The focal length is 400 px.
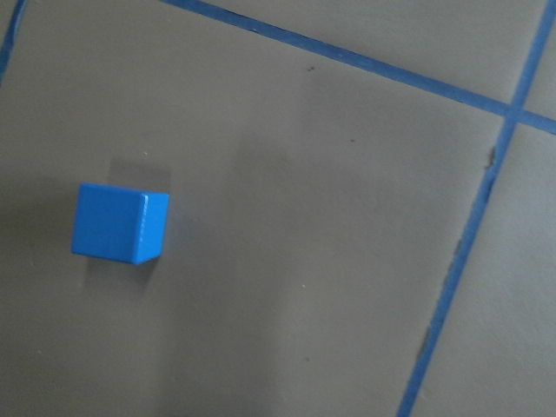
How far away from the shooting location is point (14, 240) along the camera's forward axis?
1.090 ft

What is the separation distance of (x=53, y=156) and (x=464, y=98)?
1.088 ft

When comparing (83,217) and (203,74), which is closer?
(83,217)

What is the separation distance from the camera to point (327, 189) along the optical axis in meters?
0.318

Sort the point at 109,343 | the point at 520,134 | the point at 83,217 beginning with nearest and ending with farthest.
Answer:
the point at 83,217 < the point at 520,134 < the point at 109,343

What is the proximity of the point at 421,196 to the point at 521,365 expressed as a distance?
0.154 m

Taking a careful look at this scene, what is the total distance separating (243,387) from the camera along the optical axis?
325 mm

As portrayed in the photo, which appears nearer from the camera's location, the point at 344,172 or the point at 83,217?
the point at 83,217

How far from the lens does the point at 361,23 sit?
1.029 ft

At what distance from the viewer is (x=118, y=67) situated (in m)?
0.324

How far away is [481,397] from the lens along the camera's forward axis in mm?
316

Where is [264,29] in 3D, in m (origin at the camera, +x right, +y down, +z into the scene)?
(-0.012, -0.141, 0.317)

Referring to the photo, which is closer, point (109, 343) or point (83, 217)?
point (83, 217)

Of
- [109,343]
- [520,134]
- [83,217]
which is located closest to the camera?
[83,217]

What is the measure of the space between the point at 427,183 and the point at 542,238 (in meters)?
0.098

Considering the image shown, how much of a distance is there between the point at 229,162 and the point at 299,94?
0.077 m

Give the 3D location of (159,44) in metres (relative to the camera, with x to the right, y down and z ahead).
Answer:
(-0.096, -0.130, 0.322)

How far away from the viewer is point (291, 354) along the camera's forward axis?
12.70 inches

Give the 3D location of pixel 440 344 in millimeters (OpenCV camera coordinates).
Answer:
(128, 108, 317)

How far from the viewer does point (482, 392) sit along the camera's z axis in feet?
1.037

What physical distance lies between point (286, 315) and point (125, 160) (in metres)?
0.181

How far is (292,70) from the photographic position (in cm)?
31.7

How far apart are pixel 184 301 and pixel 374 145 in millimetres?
197
